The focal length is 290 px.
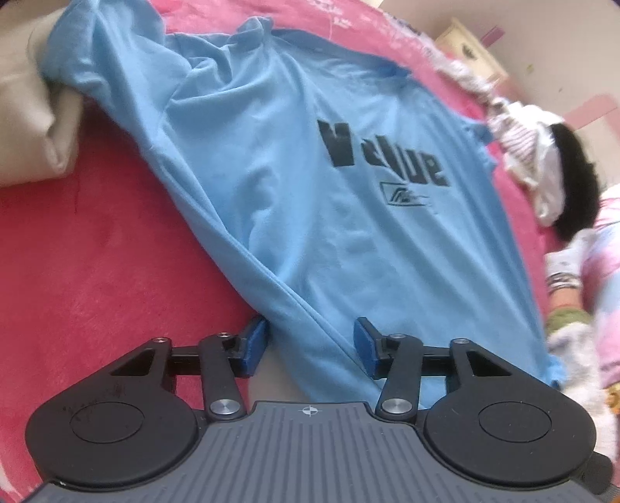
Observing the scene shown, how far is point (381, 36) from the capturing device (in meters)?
0.408

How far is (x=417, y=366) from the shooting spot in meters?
0.079

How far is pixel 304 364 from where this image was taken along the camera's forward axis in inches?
5.56

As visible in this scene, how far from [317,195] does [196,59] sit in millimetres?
158

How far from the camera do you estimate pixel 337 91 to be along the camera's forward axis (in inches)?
10.15

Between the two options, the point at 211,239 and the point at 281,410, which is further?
the point at 211,239

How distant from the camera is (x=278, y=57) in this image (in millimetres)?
238

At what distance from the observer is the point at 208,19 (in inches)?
8.92

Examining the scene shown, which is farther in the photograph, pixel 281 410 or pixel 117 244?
pixel 117 244

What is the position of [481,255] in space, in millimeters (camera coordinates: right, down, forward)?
(174, 1, 263)

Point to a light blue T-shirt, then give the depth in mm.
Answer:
(310, 185), 193 mm

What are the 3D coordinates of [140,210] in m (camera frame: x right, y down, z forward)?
(-0.096, -0.024, 0.138)

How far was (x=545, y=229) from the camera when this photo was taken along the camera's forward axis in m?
0.457

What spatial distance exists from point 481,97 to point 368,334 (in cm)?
69.0

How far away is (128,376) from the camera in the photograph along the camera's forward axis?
0.063m

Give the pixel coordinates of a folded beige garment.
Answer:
(27,115)

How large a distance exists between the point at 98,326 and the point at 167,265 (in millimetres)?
50

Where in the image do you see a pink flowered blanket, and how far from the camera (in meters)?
(97, 271), 0.116 meters

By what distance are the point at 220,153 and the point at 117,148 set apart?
69 mm

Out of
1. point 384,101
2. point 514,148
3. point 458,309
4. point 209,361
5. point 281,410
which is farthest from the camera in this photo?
point 514,148
